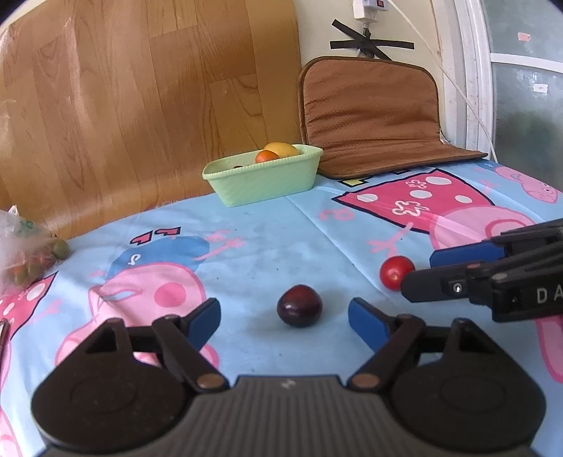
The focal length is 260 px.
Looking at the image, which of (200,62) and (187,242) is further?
(200,62)

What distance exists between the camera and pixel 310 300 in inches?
6.00

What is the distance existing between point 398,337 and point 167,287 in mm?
194

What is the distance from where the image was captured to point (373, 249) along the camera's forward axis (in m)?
0.216

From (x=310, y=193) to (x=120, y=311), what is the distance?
0.268 m

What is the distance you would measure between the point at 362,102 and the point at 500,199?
33.5 centimetres

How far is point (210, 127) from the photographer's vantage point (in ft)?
1.428

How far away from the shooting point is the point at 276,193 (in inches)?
13.96

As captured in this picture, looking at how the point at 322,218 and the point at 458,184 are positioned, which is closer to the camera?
the point at 322,218

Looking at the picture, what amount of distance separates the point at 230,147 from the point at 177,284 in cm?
33.6

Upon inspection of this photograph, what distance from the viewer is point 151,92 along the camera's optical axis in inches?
14.09

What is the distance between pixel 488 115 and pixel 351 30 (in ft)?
1.218

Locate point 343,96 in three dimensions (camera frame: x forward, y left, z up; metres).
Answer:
(0.453, -0.110, 0.287)

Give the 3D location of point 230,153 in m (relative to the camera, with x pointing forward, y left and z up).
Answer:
(0.474, 0.110, 0.169)

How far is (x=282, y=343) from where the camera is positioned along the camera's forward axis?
0.148 m

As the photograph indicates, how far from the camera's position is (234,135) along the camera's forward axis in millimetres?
458

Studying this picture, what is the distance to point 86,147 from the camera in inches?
14.39

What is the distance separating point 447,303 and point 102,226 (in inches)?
20.91

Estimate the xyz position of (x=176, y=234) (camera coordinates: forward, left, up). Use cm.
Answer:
(30.0, 13.5, 0.9)

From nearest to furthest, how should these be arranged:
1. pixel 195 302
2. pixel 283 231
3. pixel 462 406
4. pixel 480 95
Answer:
1. pixel 462 406
2. pixel 195 302
3. pixel 283 231
4. pixel 480 95

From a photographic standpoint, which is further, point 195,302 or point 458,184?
point 458,184

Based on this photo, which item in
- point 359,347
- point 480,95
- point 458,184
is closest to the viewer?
point 359,347

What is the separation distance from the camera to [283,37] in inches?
14.43
